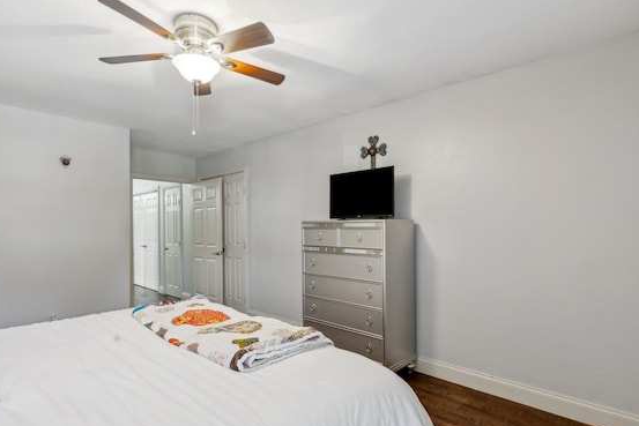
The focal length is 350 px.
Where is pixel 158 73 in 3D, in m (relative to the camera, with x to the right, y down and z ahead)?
(-1.21, -1.05, 2.66)

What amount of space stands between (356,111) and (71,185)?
3072 millimetres

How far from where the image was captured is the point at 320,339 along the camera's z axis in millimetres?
1742

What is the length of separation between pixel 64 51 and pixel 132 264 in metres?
2.54

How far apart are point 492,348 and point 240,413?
2.23 meters

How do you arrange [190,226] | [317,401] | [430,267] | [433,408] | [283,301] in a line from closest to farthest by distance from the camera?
[317,401]
[433,408]
[430,267]
[283,301]
[190,226]

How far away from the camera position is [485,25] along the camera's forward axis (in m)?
2.08

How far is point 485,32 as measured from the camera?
215 centimetres

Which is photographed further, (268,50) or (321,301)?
(321,301)

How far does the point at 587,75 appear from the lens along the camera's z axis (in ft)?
7.60

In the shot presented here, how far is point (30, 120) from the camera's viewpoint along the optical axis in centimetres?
345

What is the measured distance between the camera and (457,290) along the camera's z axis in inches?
111

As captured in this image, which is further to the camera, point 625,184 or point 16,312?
point 16,312

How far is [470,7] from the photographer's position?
1.90 meters

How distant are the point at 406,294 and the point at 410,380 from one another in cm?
71

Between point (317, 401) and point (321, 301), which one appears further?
point (321, 301)

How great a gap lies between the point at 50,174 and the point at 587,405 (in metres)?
4.93

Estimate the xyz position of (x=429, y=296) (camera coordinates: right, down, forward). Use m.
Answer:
(0.94, 0.72, 2.98)

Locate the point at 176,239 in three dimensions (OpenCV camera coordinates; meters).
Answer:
(-2.56, 0.48, 6.20)

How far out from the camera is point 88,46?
2261 millimetres

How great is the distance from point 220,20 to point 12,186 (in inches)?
113

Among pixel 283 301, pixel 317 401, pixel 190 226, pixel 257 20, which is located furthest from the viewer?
pixel 190 226

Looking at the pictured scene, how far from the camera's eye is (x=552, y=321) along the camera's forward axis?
238 centimetres
